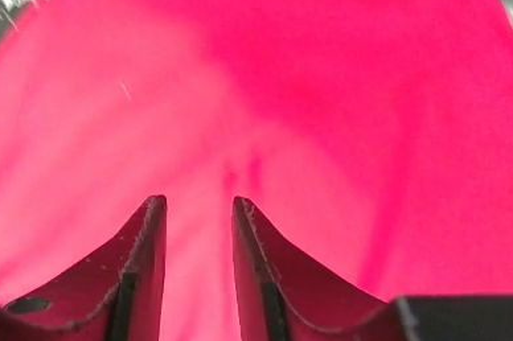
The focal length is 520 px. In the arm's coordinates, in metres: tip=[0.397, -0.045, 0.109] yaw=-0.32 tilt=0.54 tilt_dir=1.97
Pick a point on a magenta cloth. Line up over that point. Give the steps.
Magenta cloth: pixel (267, 32)
Spot straight below the gripper: (280, 89)
Gap right in the image ≈ -0.008 m
Gap up in the image ≈ 0.026 m
Image right, in the arm's axes = (cos(yaw), sin(yaw)) = (cos(-0.32), sin(-0.32)) = (0.949, -0.315)
Image up, in the arm's axes = (-sin(yaw), cos(yaw)) = (0.315, 0.949)
Move = gap right × image right + gap up × image up = -0.008 × (0.949, -0.315) + 0.026 × (0.315, 0.949) = (0.001, 0.027) m
New position = tip + move = (0.397, -0.045) + (0.001, 0.027) = (0.398, -0.018) m
Distance to move = √(0.001² + 0.027²) = 0.027 m
Lined up already (within 0.02 m)? 0.027 ≥ 0.02, so no
